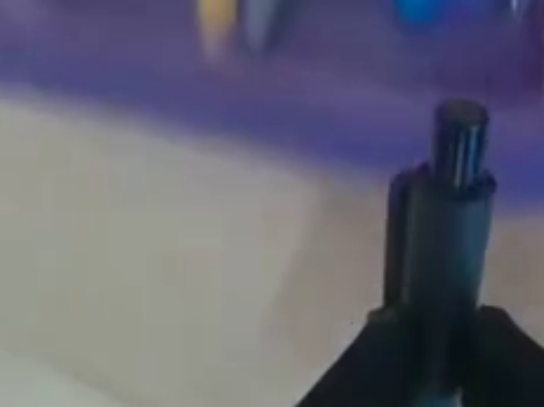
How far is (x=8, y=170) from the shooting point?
184 millimetres

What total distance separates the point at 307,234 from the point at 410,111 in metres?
0.04

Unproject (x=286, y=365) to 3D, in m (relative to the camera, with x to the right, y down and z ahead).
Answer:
(0.004, 0.037, 0.174)

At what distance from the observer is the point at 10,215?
0.19 meters

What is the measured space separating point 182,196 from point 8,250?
0.151 feet

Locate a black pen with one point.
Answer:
(441, 234)

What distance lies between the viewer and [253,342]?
0.575ft

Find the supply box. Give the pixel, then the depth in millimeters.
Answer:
[43,22], 170 millimeters

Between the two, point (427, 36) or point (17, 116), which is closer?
point (427, 36)

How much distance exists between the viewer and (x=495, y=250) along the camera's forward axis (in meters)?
0.15

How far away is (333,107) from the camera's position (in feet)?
0.48

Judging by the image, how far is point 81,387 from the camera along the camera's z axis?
19.1cm

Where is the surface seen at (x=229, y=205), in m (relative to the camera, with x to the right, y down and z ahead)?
(-0.009, 0.001, 0.170)

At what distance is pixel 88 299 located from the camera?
185 millimetres

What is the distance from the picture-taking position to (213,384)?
0.593 ft

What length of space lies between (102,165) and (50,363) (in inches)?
2.03

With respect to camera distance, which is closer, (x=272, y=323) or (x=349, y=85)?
(x=349, y=85)

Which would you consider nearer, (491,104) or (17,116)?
(491,104)

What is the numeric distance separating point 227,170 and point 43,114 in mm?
43
